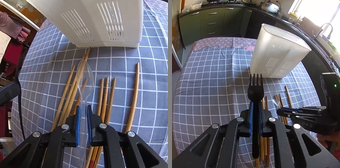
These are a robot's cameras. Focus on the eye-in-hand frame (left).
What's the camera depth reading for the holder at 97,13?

9 cm.

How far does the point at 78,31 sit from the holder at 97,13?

5 cm.

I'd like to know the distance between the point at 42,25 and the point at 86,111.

44 cm.

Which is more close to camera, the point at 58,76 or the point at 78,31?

The point at 78,31.

